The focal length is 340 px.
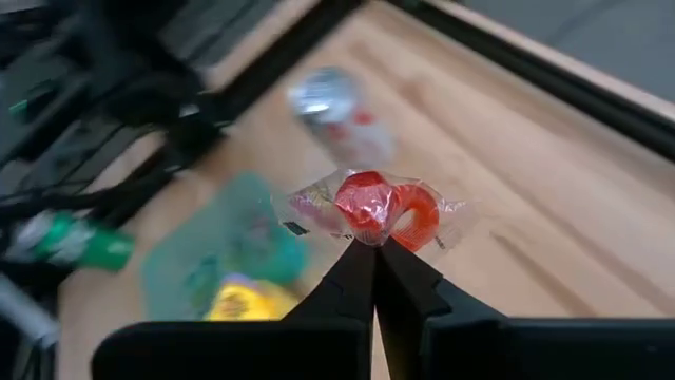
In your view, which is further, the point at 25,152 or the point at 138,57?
the point at 25,152

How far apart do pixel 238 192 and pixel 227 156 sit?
14.8 cm

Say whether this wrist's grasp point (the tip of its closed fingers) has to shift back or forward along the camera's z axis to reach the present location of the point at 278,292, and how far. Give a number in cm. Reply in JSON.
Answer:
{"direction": "forward", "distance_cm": 21.4}

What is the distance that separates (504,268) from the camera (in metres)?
0.293

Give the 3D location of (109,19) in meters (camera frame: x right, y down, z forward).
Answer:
(-0.344, -0.250, 0.494)

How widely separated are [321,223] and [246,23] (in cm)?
280.1

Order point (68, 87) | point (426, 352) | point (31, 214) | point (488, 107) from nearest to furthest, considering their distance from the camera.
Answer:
1. point (426, 352)
2. point (488, 107)
3. point (31, 214)
4. point (68, 87)

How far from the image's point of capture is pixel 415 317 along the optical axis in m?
0.063

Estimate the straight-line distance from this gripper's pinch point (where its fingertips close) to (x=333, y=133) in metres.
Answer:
0.222

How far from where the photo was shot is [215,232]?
431 millimetres

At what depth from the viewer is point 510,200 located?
0.314 metres

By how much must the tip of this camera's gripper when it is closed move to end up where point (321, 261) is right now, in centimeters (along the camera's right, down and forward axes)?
(-3.6, 6.0, 26.9)

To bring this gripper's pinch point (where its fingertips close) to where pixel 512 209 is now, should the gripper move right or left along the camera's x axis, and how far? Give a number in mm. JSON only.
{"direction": "right", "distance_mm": 143}

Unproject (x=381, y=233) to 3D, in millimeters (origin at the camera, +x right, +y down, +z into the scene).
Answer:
(12, 14, 107)

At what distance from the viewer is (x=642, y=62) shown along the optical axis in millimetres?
1157

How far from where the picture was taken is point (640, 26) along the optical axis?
1214 mm

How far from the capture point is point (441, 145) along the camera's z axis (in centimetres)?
37.1

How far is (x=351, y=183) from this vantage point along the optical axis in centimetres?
11.9

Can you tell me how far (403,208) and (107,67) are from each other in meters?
0.514

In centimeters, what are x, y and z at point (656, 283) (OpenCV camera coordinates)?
(22.6, 6.7, 24.4)

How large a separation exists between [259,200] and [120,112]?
0.789 ft

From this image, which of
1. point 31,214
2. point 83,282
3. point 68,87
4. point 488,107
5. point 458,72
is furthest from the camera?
point 68,87

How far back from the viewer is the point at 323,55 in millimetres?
532

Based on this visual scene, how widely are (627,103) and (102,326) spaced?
0.691m

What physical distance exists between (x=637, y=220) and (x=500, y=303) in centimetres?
12.4

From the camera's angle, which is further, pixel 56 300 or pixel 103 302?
pixel 56 300
